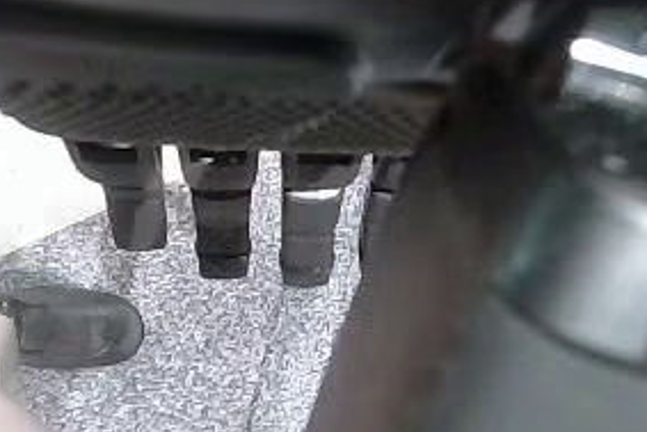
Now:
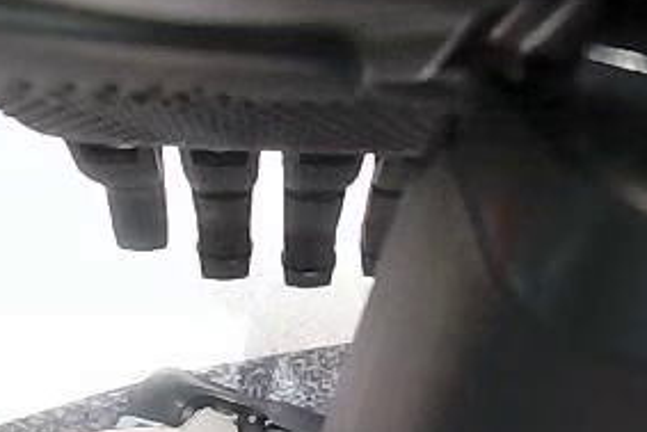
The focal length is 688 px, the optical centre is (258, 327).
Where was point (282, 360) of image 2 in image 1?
[22, 251]
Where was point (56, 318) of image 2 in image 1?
out of view
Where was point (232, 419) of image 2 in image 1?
out of view
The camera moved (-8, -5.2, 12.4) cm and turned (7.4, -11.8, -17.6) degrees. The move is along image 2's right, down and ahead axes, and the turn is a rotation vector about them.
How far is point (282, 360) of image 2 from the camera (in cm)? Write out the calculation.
In image 1: (22, 251)
Lens distortion: small
Corrected for the turn = (22, 251) rotated by (-7.4, 11.8, 17.6) degrees = (190, 297)
Disparity in x = 190 - 282 = -92 px
Pixels from centre = 190 - 258 = -68 px
Depth = (focal length × move right - pixels from centre × move ahead) / disparity = (688 × (-8) - (-68) × 12.4) / (-92) = (-5504 - (-843.2)) / (-92) = -4660.8 / (-92) = 50.7 cm
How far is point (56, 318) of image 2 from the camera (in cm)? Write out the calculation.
In image 1: out of view, so can't triangulate
Depth by eye ≈ 50.8 cm
